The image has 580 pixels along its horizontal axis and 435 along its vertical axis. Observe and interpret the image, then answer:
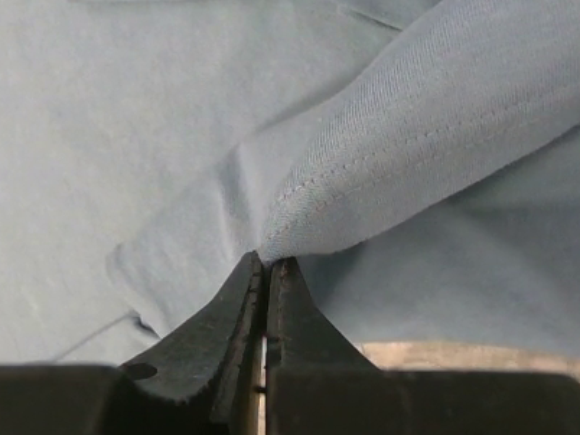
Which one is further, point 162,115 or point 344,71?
point 162,115

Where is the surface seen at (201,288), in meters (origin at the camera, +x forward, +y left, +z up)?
(0.219, 0.034, -0.027)

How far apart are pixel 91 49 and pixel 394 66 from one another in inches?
5.04

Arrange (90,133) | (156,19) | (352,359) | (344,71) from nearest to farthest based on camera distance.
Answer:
(352,359), (344,71), (156,19), (90,133)

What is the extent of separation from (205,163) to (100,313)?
0.099 meters

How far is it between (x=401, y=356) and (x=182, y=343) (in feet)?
0.413

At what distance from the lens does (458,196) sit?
0.166 m

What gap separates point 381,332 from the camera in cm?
18.6

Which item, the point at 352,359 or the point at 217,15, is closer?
the point at 352,359

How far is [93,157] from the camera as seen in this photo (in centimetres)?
22.9

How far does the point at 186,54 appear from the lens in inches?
7.66

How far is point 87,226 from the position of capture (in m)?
0.244

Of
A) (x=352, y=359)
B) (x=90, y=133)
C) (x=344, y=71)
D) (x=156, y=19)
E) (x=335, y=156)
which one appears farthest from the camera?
(x=90, y=133)

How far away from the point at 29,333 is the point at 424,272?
0.211 m

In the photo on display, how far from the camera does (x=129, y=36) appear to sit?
0.666 ft

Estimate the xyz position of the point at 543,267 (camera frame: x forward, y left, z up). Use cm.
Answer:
(16.0, -7.2, -1.4)

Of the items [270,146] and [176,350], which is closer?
[176,350]

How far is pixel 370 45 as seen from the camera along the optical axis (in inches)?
6.57

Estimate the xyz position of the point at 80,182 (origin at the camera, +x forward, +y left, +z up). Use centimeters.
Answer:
(23.7, 8.8, 1.5)

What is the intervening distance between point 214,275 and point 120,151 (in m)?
0.062

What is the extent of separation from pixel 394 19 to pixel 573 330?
0.101 m

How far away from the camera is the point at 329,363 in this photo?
7.8 cm

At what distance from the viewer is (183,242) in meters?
0.218
